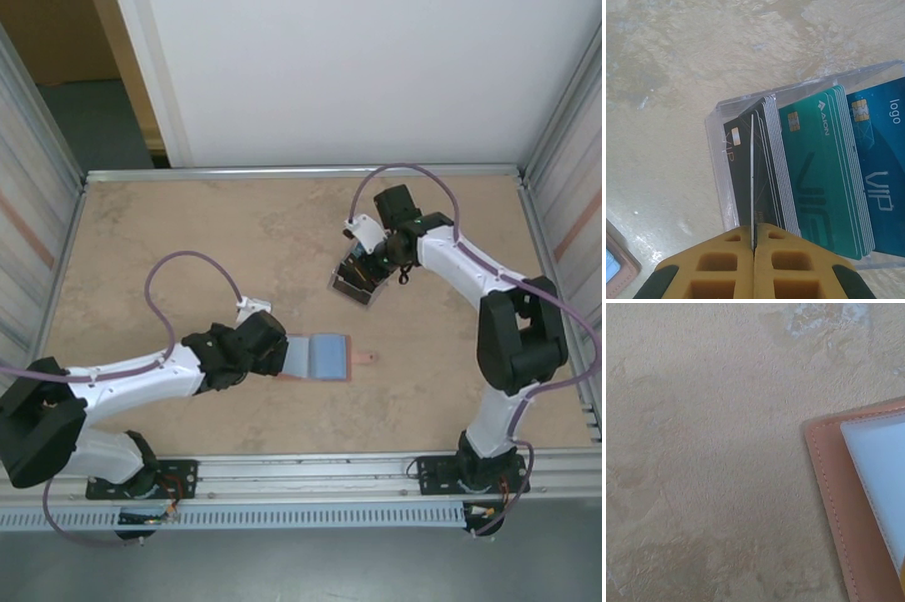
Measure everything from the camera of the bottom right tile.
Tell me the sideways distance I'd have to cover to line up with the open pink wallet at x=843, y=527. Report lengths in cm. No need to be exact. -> right by 5
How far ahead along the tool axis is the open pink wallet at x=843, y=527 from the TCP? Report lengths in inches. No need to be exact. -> 2
